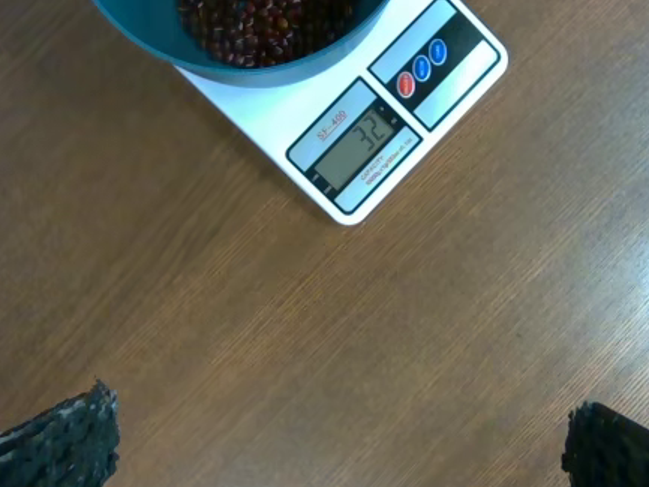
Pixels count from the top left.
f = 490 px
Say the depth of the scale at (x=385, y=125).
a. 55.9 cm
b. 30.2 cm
b
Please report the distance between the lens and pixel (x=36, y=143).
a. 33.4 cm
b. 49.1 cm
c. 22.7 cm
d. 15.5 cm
a
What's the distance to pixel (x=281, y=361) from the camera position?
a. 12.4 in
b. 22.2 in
a
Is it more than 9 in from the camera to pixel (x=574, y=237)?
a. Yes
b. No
a
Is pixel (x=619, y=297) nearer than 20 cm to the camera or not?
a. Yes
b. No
b
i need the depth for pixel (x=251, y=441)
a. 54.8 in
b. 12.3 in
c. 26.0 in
b
